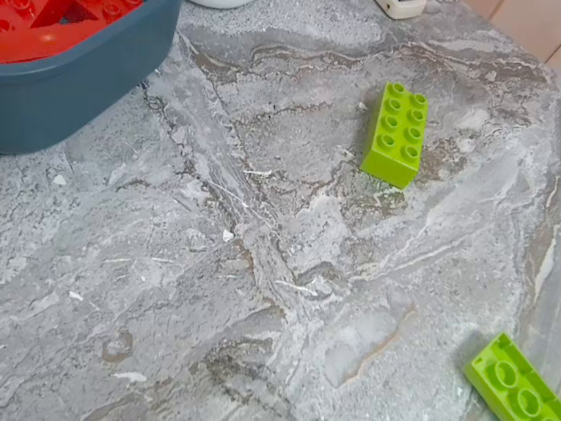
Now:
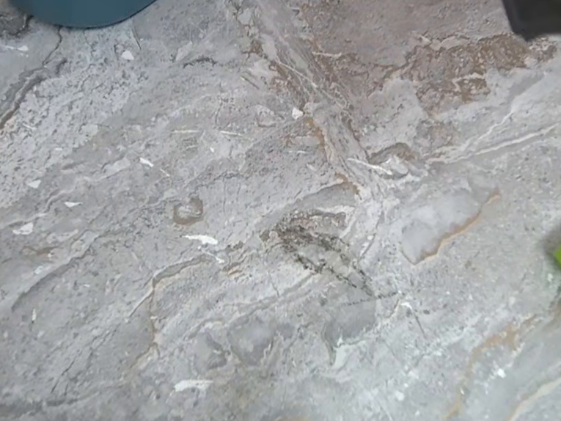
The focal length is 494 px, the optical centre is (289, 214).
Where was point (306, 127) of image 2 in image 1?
[236, 250]
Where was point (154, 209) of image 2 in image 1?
[82, 347]
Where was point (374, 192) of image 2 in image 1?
[300, 315]
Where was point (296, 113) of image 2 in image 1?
[227, 235]
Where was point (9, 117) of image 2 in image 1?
out of view
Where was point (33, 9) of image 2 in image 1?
out of view
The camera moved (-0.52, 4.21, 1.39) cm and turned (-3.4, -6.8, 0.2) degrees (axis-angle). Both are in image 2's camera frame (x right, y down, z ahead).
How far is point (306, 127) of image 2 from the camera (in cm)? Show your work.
In image 1: (236, 250)
Lens distortion: small, but non-square pixels can throw off triangulation
Depth: about 24.3 cm
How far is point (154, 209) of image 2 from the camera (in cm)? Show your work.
In image 1: (82, 347)
Lens distortion: small, but non-square pixels can throw off triangulation
Depth: about 20.8 cm
